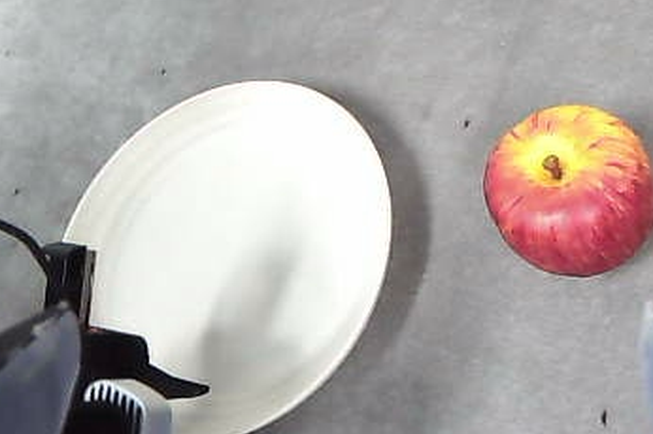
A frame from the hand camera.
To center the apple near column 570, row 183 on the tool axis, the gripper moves 0.080 meters right and 0.062 meters down.
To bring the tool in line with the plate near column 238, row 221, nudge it left.
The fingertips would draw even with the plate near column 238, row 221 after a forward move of 0.319 meters.
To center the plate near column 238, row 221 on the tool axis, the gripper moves 0.077 meters left and 0.132 meters down.
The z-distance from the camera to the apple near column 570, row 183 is 0.349 meters.
